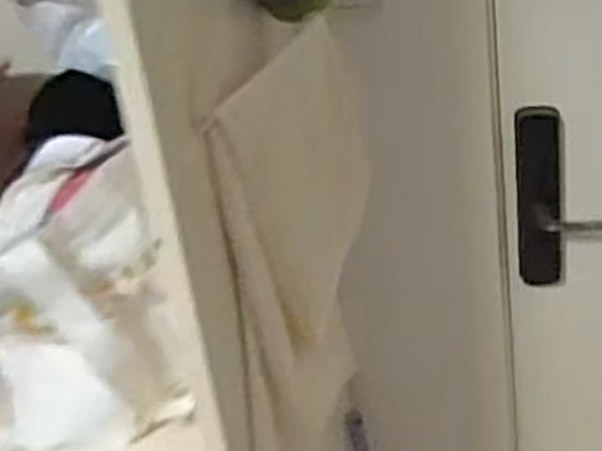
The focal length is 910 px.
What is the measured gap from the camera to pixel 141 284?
2.879 ft

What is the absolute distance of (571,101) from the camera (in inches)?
51.44

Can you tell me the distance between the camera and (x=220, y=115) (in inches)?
31.01

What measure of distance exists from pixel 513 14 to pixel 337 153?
410 mm

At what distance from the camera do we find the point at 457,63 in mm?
1288

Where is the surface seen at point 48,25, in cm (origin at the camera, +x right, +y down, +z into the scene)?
(-24.7, -20.9, 103.2)

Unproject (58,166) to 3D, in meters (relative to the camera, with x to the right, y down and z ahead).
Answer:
(-0.231, -0.062, 1.014)

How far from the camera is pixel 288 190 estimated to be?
0.899 m

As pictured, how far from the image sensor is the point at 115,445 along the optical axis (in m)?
0.964

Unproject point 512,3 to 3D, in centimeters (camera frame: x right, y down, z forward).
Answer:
(29.8, -31.9, 126.1)

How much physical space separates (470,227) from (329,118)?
432 mm

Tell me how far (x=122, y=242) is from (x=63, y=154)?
0.616 ft

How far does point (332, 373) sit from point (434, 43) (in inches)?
19.88

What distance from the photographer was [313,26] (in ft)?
3.377

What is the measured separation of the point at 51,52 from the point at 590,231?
78.0 cm

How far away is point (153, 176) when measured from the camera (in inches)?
26.80

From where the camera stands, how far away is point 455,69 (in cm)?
129.0
